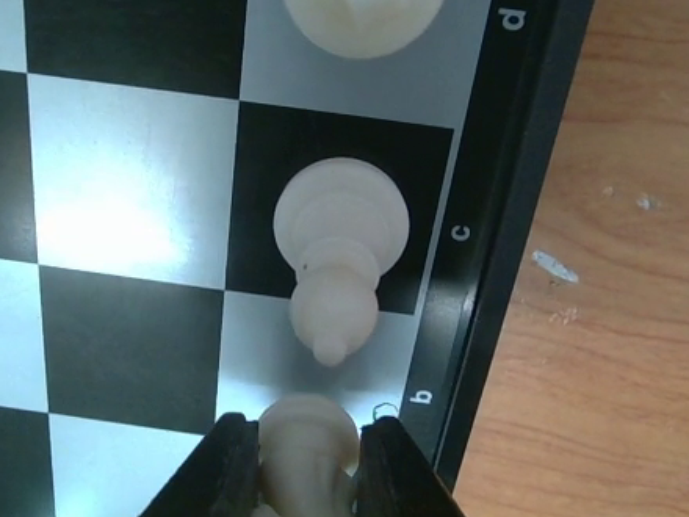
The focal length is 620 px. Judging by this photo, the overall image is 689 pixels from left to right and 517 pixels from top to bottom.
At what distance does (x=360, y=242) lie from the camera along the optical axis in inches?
3.20

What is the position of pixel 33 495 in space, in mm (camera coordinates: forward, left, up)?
(122, 63, -48)

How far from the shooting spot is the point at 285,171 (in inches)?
3.64

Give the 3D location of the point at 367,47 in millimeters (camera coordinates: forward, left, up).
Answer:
(80, -3, 28)

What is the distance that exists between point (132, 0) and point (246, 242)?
0.128 feet

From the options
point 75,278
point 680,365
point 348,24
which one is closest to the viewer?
point 348,24

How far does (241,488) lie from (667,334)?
8.9cm

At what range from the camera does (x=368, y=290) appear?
0.069m

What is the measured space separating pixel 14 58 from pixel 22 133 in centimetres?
1.1

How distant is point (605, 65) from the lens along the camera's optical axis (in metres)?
0.102

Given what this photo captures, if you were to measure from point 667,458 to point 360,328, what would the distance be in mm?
104

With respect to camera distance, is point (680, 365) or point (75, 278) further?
point (680, 365)

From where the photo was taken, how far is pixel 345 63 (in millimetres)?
86

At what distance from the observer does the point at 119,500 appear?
0.402 feet

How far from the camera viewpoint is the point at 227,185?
9.3cm

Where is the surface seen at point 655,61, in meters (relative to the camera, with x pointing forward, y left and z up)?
(0.102, -0.051, 0.032)

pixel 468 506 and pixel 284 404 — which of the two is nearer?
pixel 284 404

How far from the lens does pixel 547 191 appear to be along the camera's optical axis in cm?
11.2

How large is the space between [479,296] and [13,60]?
0.080 metres

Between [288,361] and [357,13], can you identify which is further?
[288,361]

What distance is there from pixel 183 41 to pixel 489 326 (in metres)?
0.066

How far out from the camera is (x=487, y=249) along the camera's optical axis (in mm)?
98

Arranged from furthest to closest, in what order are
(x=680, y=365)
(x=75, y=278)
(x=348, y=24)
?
(x=680, y=365), (x=75, y=278), (x=348, y=24)
